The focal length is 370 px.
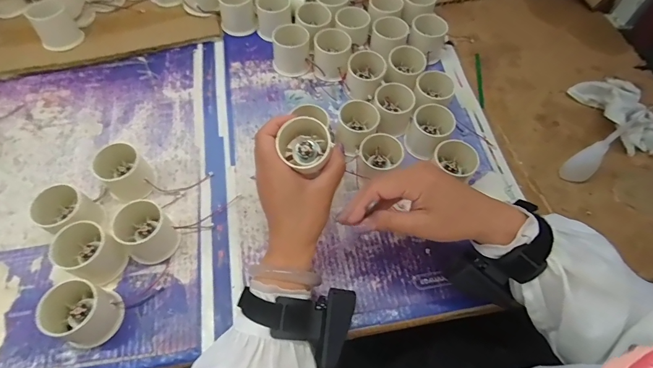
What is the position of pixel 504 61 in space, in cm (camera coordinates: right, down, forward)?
(27.8, -19.1, 57.3)

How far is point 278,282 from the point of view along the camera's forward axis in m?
0.328

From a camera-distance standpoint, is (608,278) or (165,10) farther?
(165,10)

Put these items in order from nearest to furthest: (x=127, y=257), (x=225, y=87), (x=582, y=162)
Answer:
(x=127, y=257) < (x=582, y=162) < (x=225, y=87)

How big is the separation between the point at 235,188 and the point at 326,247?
135mm

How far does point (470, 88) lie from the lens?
0.545 metres

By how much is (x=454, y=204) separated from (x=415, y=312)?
0.462ft

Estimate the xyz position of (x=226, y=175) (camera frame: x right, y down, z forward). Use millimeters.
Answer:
(-127, -11, 464)

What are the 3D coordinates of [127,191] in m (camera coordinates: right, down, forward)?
(-0.232, 0.008, 0.429)

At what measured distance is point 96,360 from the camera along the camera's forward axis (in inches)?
14.03

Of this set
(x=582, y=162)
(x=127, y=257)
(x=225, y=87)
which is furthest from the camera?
(x=225, y=87)

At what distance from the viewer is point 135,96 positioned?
0.518m

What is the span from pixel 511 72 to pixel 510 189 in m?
0.209

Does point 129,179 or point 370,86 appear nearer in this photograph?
point 129,179

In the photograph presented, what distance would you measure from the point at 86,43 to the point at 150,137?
22.9cm

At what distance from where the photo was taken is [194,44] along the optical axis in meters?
0.571

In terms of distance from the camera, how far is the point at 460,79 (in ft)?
1.810

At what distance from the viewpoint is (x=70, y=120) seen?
502 millimetres

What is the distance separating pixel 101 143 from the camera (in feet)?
1.590

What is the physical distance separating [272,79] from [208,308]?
1.053 ft

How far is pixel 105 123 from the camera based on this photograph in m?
0.499

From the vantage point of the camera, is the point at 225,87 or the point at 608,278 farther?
the point at 225,87

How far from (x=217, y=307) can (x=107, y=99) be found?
1.130ft
